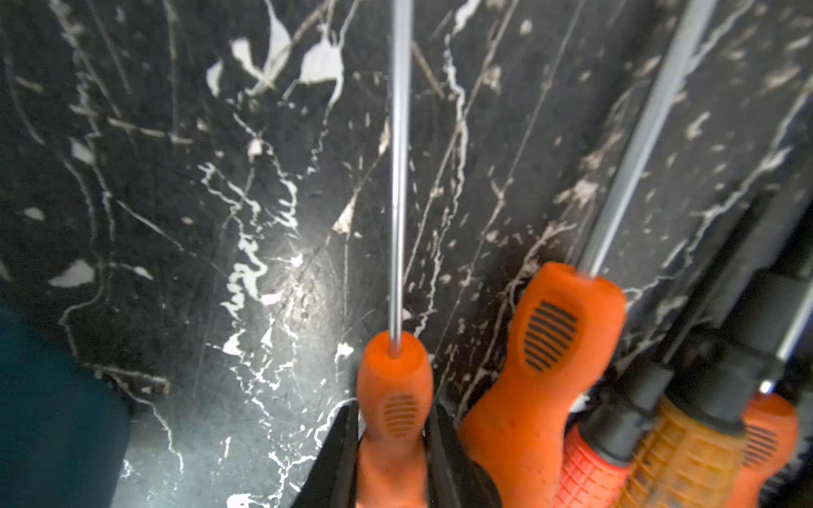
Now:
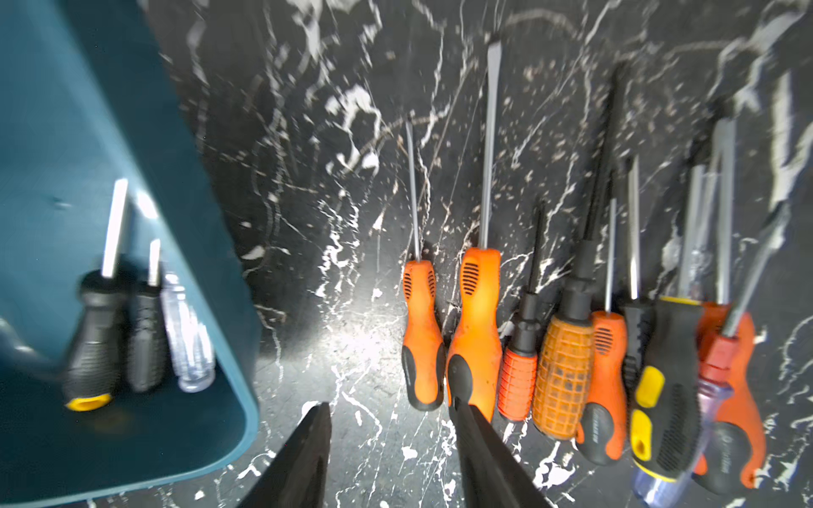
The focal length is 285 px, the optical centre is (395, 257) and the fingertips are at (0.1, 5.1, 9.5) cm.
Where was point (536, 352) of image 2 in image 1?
[632, 459]
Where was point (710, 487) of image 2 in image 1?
out of view
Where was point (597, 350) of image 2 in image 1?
[743, 462]
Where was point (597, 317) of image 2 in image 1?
[751, 408]
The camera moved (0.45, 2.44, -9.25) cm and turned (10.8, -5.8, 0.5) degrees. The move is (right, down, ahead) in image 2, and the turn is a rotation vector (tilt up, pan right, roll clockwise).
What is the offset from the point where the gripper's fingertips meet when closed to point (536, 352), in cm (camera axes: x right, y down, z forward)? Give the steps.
Same point in image 1: (632, 459)
Lens distortion: small
Without the rotation = (632, 459) rotated by (-10.8, 5.8, -0.5) degrees = (742, 582)
Parallax in y = 582 - 352 = 230 px
Pixels from centre = 582 - 257 = 325 px
Depth = (focal length × move down - pixels from centre × move ahead) / parallax = (285 × 2.44 - 325 × (-9.25)) / 230 = (695.4 - (-3006.25)) / 230 = 3701.65 / 230 = 16.1 cm
Right of the camera ≈ 8.0 cm
Down from the camera ≈ 5.0 cm
From the fingertips = (right, down, depth) - fingertips = (8.0, 5.0, 16.1) - (0.1, 5.1, 9.5) = (7.9, -0.1, 6.6) cm
Between the fingers? no
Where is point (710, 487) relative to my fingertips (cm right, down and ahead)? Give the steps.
Same point in image 1: out of view, so can't triangulate
Depth ≈ 15.7 cm
Right of the camera ≈ 17.4 cm
Down from the camera ≈ 11.8 cm
From the fingertips = (right, down, depth) - fingertips = (17.4, 11.8, 15.7) - (0.1, 5.1, 9.5) = (17.3, 6.7, 6.2) cm
Between the fingers? no
